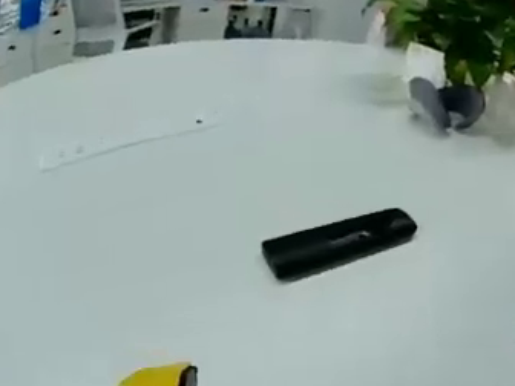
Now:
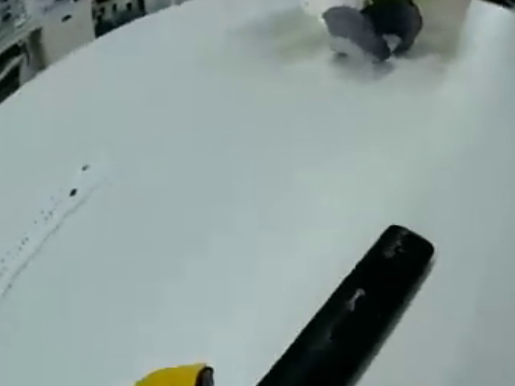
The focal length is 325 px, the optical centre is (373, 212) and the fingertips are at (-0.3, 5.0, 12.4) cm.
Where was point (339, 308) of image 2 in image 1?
[345, 233]
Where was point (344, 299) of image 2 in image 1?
[350, 230]
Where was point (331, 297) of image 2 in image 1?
[339, 223]
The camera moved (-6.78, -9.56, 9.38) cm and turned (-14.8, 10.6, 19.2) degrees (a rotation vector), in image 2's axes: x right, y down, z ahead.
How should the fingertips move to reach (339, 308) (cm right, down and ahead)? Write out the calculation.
Match in image 1: (345, 233)
Lens distortion: small
With the camera's turn undone = (345, 233) rotated by (14.8, -10.6, -19.2) degrees = (277, 168)
Shift in y = 168 - 308 = -140 px
Pixels from centre = 168 - 212 = -44 px
Depth = (focal length * move down - pixels from centre * move ahead) / shift = (325 * (-9.56) - (-44) * 9.38) / (-140) = (-3107 - (-412.72)) / (-140) = -2694.28 / (-140) = 19.2 cm
Right of the camera ≈ -2.1 cm
Down from the camera ≈ 5.9 cm
From the fingertips = (right, down, depth) - fingertips = (-2.1, 5.9, 19.2) - (-0.3, 5.0, 12.4) = (-1.8, 0.9, 6.8) cm
Between the fingers? no
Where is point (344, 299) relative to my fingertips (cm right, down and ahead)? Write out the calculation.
Match in image 1: (350, 230)
Lens distortion: small
With the camera's turn undone = (350, 230) rotated by (14.8, -10.6, -19.2) degrees = (281, 163)
Shift in y = 163 - 299 = -136 px
Pixels from centre = 163 - 212 = -49 px
Depth = (focal length * move down - pixels from centre * move ahead) / shift = (325 * (-9.56) - (-49) * 9.38) / (-136) = (-3107 - (-459.62)) / (-136) = -2647.38 / (-136) = 19.5 cm
Right of the camera ≈ -1.8 cm
Down from the camera ≈ 5.4 cm
From the fingertips = (right, down, depth) - fingertips = (-1.8, 5.4, 19.5) - (-0.3, 5.0, 12.4) = (-1.5, 0.4, 7.1) cm
Between the fingers? no
